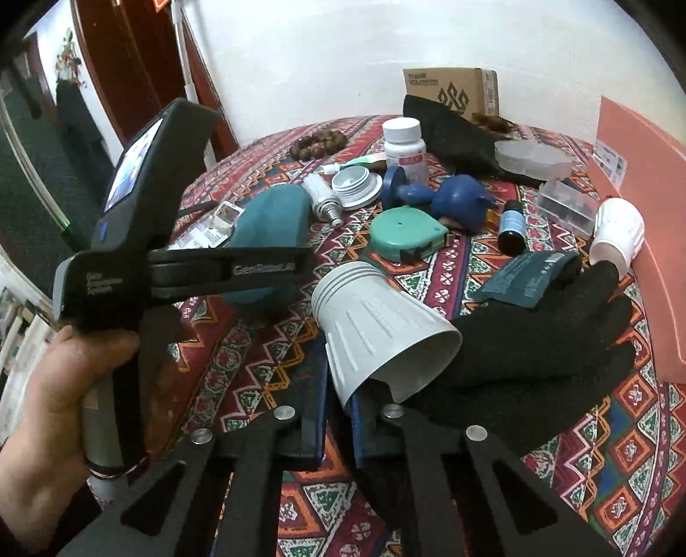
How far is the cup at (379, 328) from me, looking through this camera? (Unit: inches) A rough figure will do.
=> 3 inches
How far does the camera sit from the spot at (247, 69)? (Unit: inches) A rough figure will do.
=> 24 inches
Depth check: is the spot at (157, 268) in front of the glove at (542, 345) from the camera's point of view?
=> Yes
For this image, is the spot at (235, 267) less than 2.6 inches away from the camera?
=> No
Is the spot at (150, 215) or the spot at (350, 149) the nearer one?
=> The spot at (150, 215)
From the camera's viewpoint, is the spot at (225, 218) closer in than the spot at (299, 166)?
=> Yes
